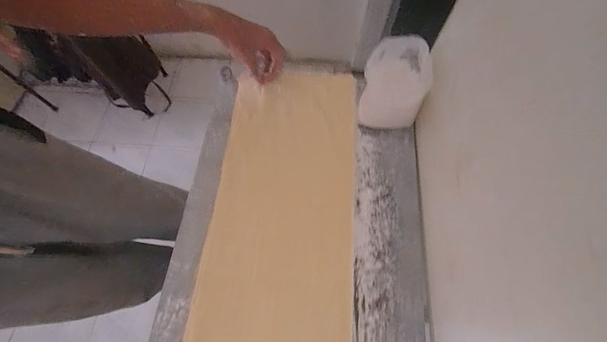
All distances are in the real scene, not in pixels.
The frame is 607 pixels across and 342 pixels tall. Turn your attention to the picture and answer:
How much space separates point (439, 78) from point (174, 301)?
53.6 centimetres

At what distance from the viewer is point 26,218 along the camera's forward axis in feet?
1.531

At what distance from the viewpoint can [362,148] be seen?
0.507m

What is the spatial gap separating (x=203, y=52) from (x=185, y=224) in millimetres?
1345

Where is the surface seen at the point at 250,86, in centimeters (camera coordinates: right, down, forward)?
(-10.1, -15.9, 52.2)

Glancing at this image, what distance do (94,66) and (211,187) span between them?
1211 mm

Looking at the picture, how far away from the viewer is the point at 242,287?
1.360 ft

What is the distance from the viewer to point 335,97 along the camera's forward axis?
1.682ft

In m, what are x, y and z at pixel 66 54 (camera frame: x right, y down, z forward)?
(-1.021, -0.502, 1.195)

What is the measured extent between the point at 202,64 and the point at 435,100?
1.477 meters

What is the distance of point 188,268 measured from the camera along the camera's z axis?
422mm

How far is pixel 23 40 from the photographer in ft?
3.690

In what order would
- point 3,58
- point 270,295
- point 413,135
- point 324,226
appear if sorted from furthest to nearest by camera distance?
1. point 3,58
2. point 413,135
3. point 324,226
4. point 270,295

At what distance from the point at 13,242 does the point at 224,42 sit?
474 millimetres

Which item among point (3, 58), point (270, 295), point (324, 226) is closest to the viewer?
point (270, 295)

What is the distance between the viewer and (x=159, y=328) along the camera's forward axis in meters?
0.390

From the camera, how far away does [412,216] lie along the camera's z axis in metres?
0.462

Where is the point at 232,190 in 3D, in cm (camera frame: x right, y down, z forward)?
(-12.3, 3.3, 47.9)

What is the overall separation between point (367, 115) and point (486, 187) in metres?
0.235

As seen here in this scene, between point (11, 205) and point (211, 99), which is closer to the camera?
point (11, 205)

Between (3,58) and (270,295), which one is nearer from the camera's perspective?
(270,295)

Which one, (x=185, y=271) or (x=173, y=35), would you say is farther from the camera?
(x=173, y=35)

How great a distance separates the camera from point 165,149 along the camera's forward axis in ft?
4.601
